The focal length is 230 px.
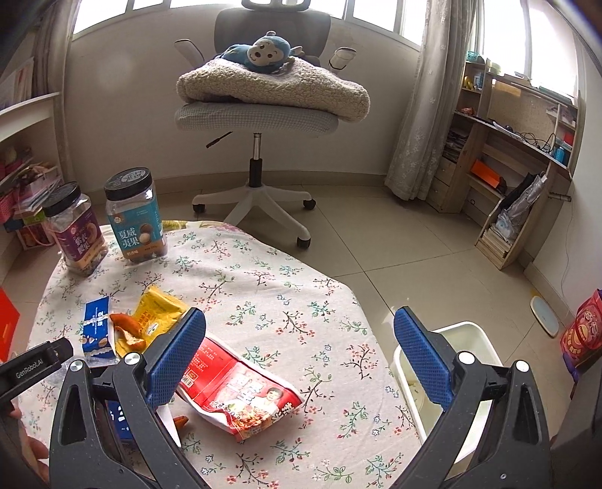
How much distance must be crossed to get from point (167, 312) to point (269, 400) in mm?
195

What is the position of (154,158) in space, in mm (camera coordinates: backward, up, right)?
(-997, 469, -782)

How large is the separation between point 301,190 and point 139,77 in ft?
3.700

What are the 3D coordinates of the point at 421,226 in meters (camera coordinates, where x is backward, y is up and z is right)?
(-1.179, 0.108, 0.673)

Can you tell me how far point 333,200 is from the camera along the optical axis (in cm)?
125.0

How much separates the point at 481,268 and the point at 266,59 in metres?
1.305

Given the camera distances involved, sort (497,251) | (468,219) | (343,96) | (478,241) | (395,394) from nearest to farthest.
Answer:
(395,394)
(343,96)
(497,251)
(478,241)
(468,219)

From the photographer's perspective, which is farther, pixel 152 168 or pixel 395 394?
pixel 152 168

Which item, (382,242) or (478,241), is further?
(478,241)

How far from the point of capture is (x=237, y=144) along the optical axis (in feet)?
3.694

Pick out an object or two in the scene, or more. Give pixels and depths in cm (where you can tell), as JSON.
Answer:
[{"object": "purple jar", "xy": [77, 233]}, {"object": "red snack bag", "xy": [241, 395], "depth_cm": 19.7}, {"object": "white bin", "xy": [470, 335], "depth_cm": 33.5}, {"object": "teal jar", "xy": [136, 222], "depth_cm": 31.8}]

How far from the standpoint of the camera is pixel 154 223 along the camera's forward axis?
34.5 cm

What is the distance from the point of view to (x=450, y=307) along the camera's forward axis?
728 millimetres

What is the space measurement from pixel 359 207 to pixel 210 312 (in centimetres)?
107.3

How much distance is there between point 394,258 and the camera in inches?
36.12

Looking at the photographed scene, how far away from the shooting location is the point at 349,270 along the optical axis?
825 mm

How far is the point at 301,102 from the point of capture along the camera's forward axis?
522 millimetres

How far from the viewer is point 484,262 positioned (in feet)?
3.266
